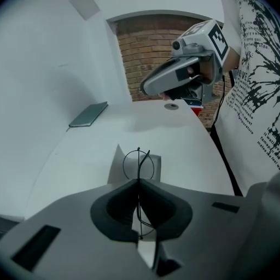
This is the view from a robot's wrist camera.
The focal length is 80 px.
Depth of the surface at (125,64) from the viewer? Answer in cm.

68.8 cm

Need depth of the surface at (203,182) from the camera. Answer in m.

0.149 m

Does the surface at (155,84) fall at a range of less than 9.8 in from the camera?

yes

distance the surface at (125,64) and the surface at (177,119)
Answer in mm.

875 mm

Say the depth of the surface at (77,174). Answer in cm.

19.3 cm

